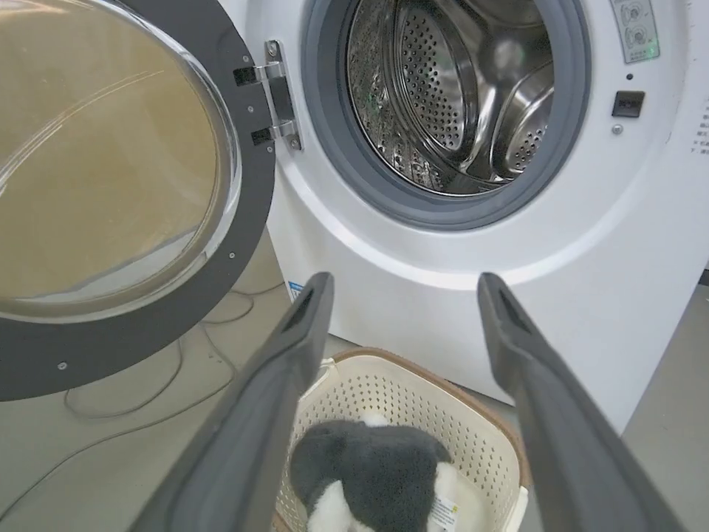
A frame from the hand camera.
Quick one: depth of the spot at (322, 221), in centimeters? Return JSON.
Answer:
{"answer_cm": 57.3}
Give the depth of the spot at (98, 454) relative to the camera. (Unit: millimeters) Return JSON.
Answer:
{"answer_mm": 648}
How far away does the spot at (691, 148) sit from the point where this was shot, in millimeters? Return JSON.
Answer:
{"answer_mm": 255}
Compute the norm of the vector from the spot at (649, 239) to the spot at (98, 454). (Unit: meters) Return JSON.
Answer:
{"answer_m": 0.857}
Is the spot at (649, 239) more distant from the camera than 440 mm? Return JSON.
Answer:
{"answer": false}
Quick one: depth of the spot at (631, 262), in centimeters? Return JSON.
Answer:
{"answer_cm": 33.0}
